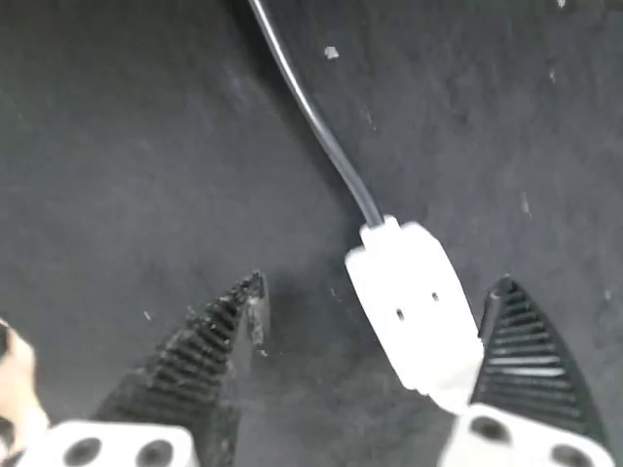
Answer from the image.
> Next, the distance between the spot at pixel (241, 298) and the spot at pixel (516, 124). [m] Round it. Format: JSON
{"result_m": 0.09}
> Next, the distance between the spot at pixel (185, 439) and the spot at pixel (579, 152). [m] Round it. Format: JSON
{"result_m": 0.13}
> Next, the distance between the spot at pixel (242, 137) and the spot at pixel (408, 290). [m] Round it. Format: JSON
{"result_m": 0.07}
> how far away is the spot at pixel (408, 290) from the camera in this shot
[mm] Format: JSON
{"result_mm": 136}
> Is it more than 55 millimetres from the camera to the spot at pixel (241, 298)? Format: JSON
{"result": true}
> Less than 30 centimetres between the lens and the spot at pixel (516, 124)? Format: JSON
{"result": true}
